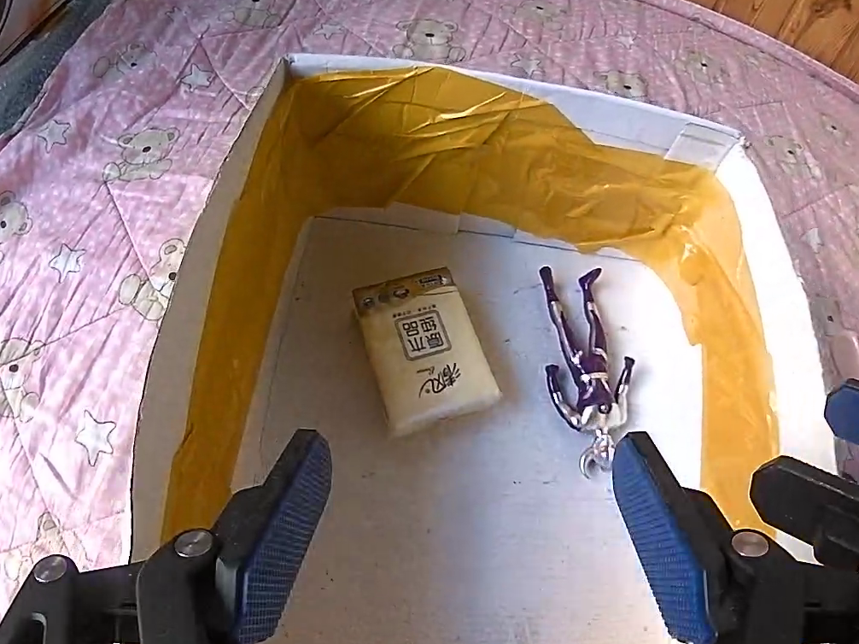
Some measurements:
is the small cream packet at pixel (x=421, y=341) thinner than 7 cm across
yes
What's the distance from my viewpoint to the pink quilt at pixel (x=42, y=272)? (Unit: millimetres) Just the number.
261
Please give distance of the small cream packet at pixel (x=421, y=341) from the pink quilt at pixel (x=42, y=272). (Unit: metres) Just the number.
0.262
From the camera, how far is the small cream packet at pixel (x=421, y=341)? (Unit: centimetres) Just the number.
25.2
